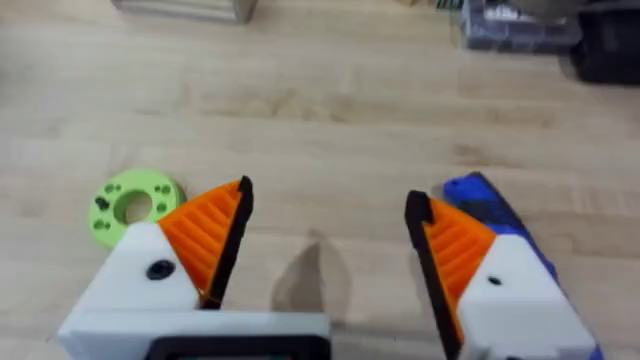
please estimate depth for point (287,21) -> 19 inches
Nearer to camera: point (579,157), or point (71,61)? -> point (579,157)
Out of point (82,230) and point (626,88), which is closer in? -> point (82,230)
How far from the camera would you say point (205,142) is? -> 16 inches
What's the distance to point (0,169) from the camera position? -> 16 inches
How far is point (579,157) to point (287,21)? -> 15 inches
